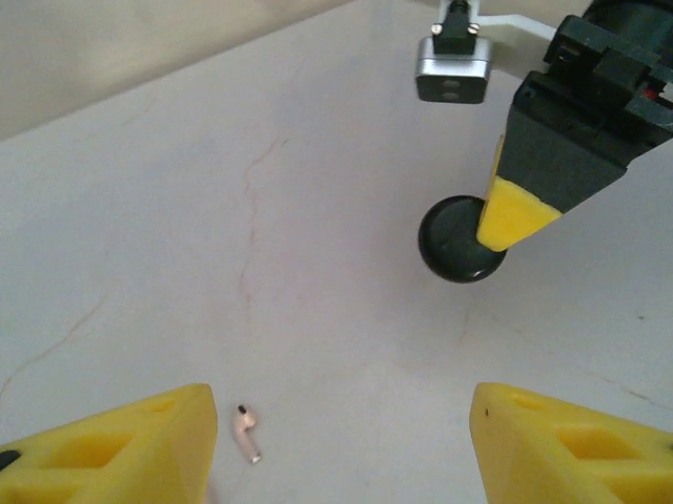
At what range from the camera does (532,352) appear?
0.882 ft

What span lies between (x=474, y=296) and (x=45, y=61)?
0.509m

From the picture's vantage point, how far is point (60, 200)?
0.373 meters

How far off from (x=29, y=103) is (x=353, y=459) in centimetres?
50.9

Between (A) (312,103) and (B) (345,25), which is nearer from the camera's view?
(A) (312,103)

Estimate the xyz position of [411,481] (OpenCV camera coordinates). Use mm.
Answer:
(40, 124, 221)

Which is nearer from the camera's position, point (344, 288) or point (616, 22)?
point (616, 22)

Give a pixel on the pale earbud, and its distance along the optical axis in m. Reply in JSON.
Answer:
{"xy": [246, 435], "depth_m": 0.236}

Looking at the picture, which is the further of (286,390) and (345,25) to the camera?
(345,25)

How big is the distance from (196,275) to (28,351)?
11.8 cm

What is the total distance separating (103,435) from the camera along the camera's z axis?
72 mm

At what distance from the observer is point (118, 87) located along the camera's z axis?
51.8cm

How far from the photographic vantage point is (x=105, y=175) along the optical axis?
394 mm

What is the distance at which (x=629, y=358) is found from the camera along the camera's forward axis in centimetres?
26.4

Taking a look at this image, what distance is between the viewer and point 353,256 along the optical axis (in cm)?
32.4

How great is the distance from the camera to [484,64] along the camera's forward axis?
0.734ft

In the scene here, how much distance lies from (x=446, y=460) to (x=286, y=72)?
468 mm

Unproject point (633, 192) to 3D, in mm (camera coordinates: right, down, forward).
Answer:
(266, -53, 367)
